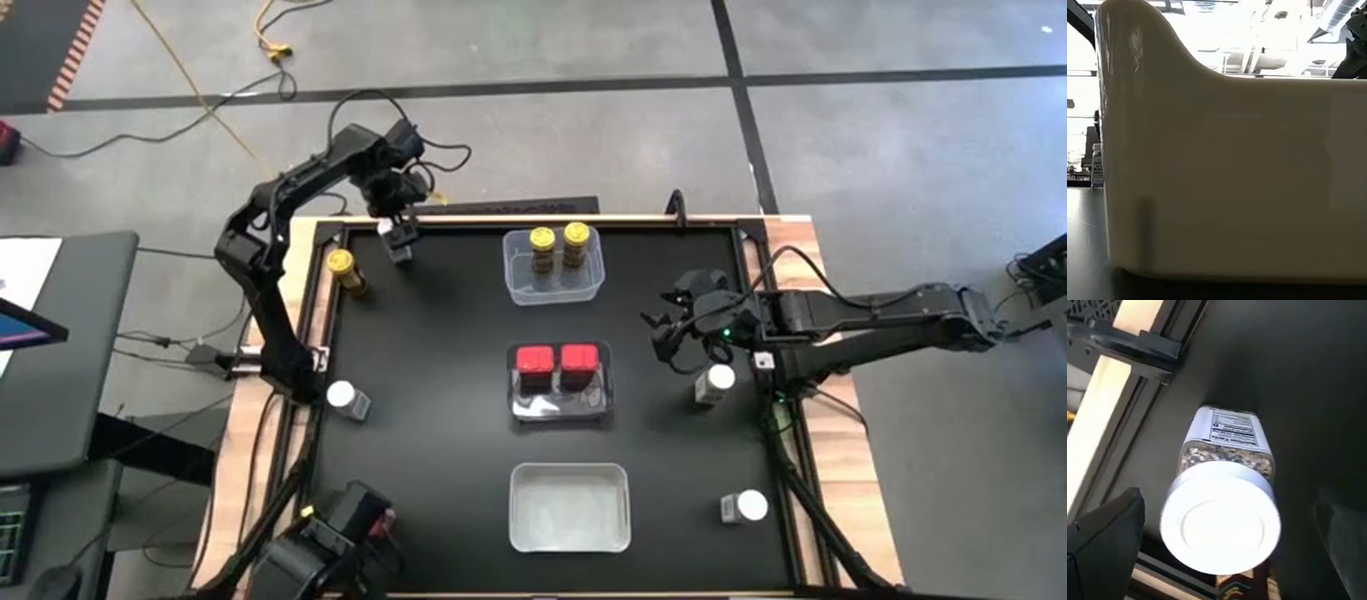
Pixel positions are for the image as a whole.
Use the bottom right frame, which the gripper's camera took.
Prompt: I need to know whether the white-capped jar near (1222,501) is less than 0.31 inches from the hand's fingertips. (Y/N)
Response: N

